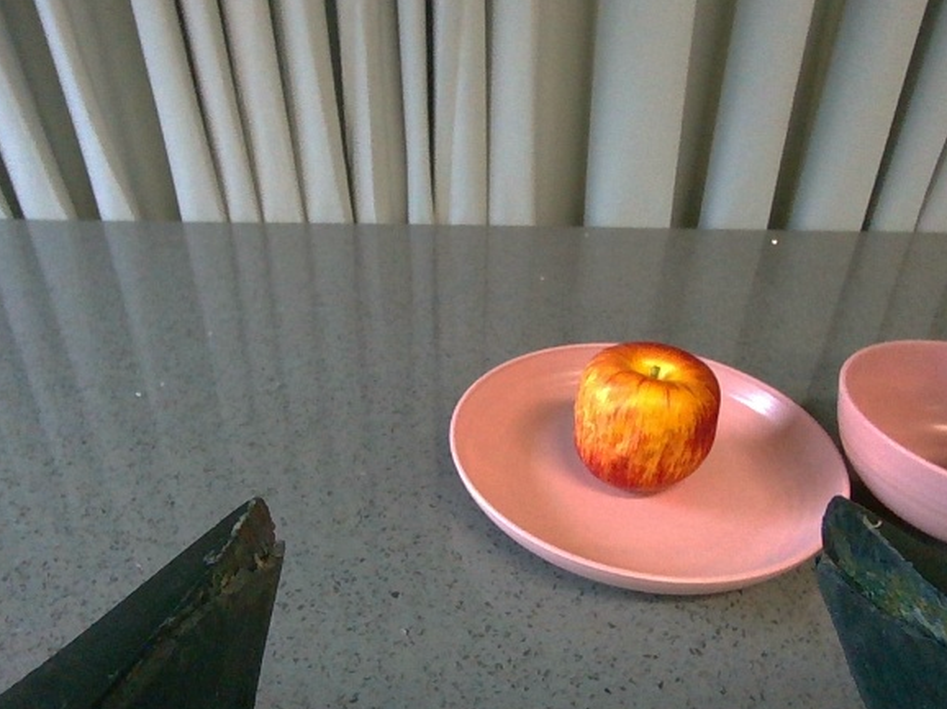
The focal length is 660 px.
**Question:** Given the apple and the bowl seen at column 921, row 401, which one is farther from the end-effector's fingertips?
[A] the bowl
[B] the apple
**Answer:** A

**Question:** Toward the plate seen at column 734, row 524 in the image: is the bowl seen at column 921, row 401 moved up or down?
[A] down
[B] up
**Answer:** A

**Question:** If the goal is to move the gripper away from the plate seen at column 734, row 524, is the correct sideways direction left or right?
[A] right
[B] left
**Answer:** B

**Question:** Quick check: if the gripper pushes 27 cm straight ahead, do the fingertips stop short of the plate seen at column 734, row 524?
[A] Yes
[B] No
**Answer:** B

